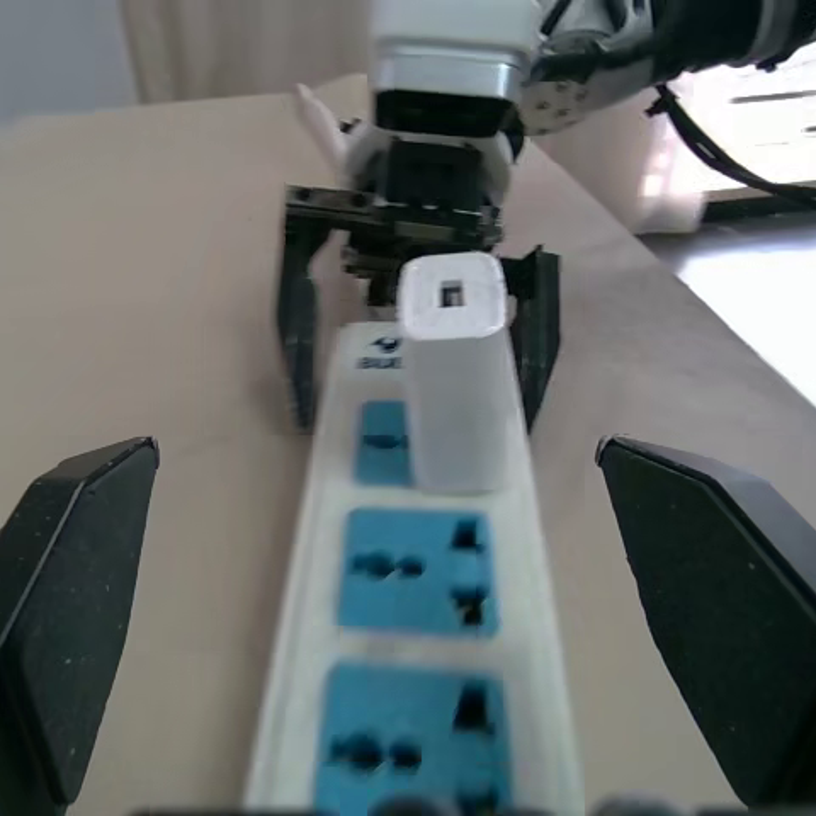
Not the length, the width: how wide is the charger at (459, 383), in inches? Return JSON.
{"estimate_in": 1.0}
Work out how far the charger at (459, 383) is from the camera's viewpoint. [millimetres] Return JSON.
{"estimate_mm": 149}
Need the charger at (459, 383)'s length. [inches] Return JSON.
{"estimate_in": 2.3}
